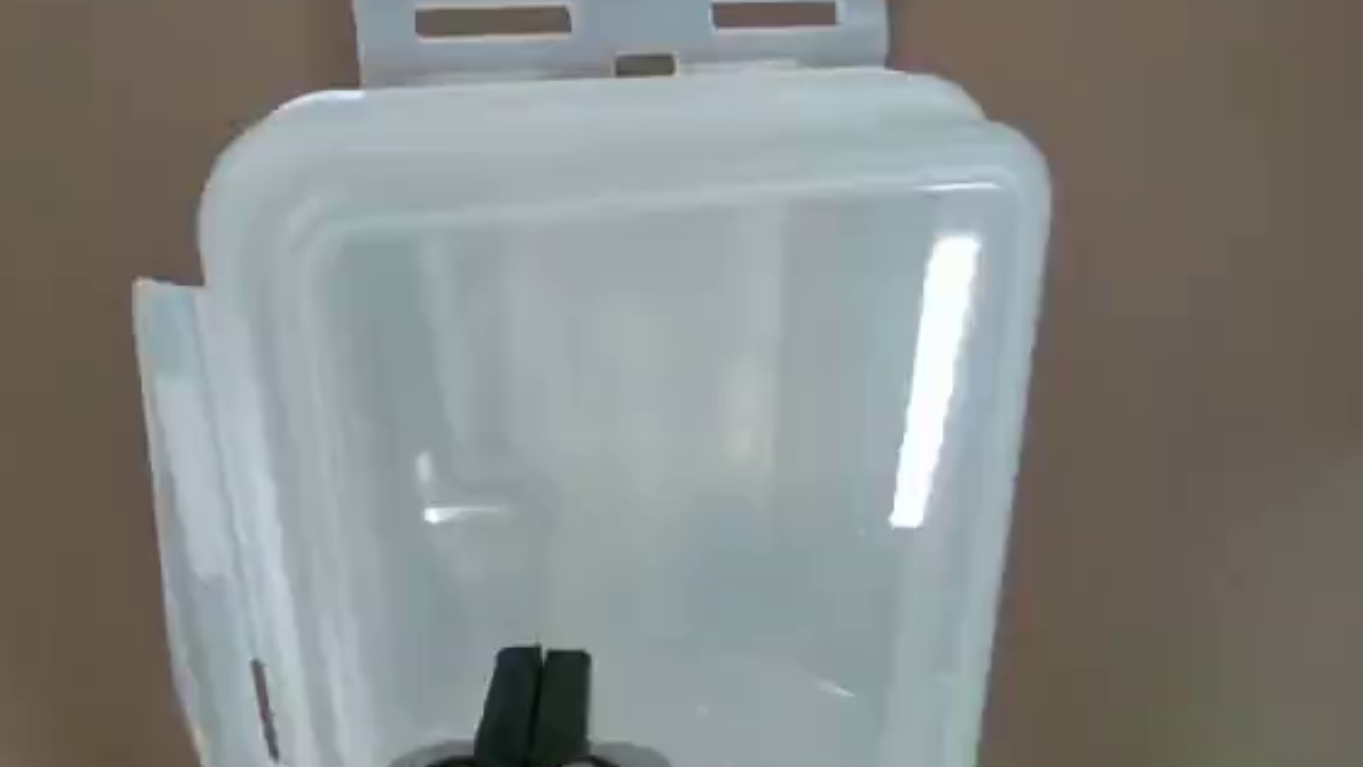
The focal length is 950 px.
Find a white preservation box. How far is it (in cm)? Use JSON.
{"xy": [560, 355], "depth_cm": 23.1}
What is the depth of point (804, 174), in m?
0.177
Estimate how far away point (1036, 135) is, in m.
0.301
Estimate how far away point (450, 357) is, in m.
0.219
